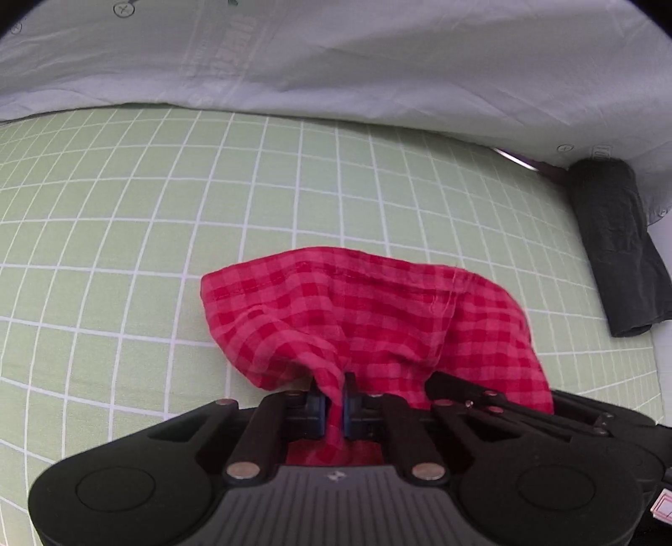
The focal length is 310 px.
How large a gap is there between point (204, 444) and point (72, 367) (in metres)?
0.169

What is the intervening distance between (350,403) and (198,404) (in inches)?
4.55

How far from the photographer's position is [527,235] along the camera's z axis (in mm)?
331

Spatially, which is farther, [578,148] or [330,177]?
[578,148]

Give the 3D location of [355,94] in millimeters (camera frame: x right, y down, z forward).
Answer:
(21, -227, 286)

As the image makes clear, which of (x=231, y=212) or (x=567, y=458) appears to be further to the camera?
(x=231, y=212)

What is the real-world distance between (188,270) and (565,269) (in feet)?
1.409

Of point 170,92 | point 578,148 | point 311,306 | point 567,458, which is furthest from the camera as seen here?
point 578,148

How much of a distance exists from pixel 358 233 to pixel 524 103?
0.857 ft

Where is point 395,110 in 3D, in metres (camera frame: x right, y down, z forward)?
(0.066, -0.212, 0.295)

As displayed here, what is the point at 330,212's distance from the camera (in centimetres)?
25.7

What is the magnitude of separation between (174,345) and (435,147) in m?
0.368

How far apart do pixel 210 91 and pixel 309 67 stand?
0.116 metres

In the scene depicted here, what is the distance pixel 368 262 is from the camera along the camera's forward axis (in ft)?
0.553

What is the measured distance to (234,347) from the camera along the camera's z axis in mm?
142

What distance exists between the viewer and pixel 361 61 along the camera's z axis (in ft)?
0.826

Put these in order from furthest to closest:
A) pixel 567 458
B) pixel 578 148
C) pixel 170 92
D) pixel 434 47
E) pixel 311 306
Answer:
pixel 578 148 > pixel 170 92 > pixel 434 47 > pixel 311 306 > pixel 567 458

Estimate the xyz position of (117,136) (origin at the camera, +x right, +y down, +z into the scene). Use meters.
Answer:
(-0.234, -0.178, 0.237)

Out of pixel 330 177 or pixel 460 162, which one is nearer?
pixel 330 177

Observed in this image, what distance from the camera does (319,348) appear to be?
13.5 centimetres

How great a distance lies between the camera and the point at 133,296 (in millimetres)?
184

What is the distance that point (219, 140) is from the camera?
26.5 centimetres

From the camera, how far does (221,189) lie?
0.239m
